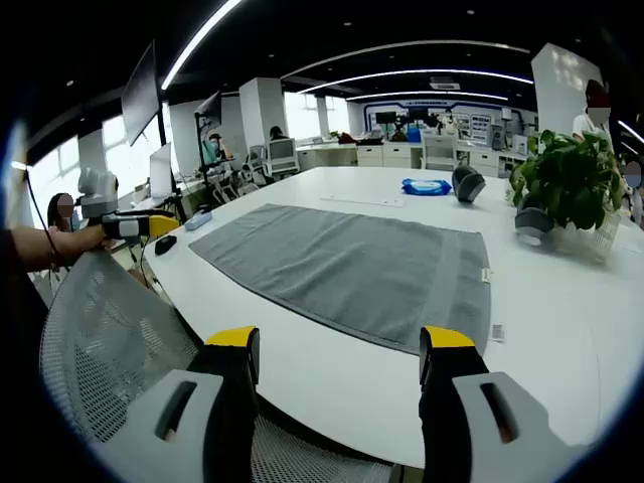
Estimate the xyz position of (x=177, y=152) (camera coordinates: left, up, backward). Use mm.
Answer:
(3385, 1801, -3444)

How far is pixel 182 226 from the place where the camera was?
70.2 cm

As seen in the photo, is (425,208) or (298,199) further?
(298,199)

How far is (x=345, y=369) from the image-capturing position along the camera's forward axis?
0.653 ft

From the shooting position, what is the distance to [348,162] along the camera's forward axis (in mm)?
3408

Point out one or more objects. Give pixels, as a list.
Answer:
- mesh chair (111, 342)

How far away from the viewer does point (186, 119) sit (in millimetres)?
3395

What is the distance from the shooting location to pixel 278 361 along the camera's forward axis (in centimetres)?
21.3

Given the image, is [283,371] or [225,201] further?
[225,201]

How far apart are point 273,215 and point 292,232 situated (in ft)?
0.552

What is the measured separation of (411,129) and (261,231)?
3.509 metres

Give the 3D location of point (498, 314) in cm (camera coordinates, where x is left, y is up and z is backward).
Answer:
(-23.0, -11.1, -21.4)

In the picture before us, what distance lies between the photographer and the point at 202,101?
140.46 inches

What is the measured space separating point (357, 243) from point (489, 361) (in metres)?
0.333

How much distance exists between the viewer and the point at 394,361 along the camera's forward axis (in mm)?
199

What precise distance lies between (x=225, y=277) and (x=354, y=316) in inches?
10.50

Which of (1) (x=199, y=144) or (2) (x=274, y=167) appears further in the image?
(2) (x=274, y=167)

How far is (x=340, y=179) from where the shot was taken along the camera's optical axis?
0.984 m
